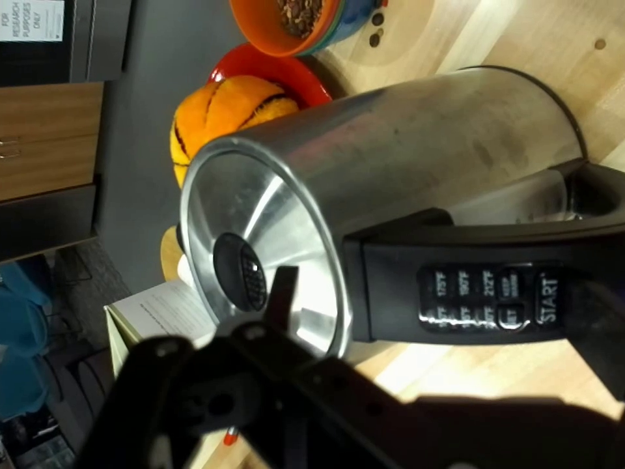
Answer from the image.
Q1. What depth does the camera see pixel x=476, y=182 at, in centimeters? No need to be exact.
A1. 22 cm

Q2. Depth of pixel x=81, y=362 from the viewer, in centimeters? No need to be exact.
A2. 410 cm

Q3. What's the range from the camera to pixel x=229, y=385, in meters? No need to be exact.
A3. 0.11 m

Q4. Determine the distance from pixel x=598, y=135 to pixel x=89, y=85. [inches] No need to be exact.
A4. 137 in

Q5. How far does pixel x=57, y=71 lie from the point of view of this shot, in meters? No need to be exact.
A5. 3.00 m

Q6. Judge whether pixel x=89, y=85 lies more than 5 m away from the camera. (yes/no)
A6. no

